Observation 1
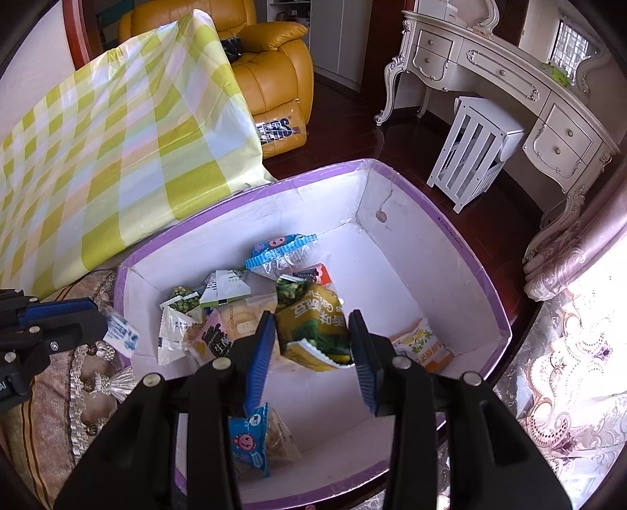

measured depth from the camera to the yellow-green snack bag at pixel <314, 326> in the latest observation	104 millimeters
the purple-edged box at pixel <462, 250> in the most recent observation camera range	201 millimeters
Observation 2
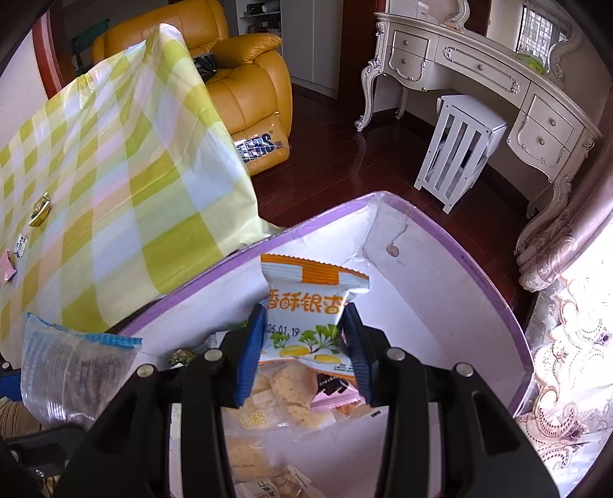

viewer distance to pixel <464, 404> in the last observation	46 millimeters
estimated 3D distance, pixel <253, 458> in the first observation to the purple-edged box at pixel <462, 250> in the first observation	276 millimeters
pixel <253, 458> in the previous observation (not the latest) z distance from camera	156 millimeters
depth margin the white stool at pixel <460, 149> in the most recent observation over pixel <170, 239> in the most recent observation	567 millimeters
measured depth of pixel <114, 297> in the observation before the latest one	162 millimeters
